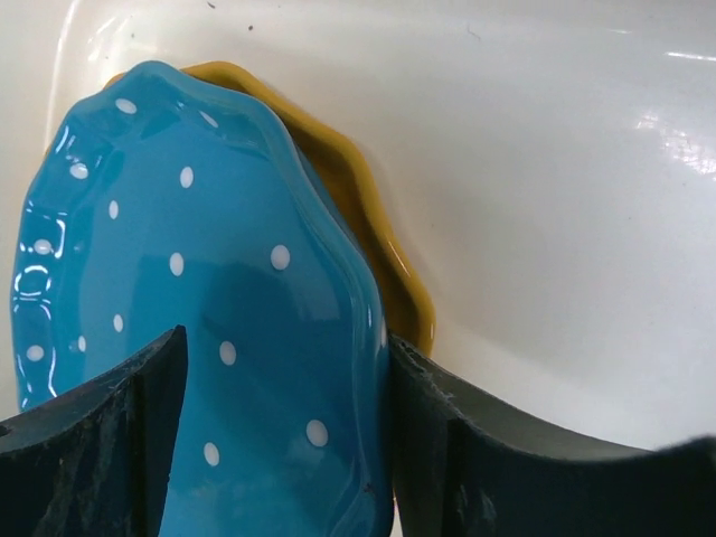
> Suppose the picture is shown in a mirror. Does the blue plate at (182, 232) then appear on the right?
yes
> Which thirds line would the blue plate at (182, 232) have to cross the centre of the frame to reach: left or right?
right
